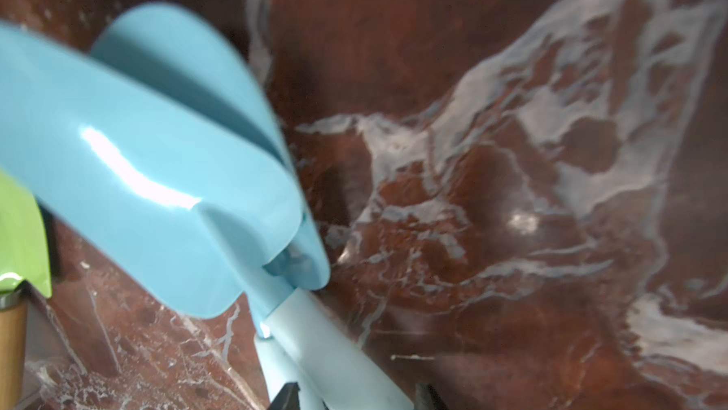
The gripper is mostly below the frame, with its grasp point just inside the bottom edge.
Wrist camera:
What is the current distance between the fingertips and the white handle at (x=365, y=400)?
3 mm
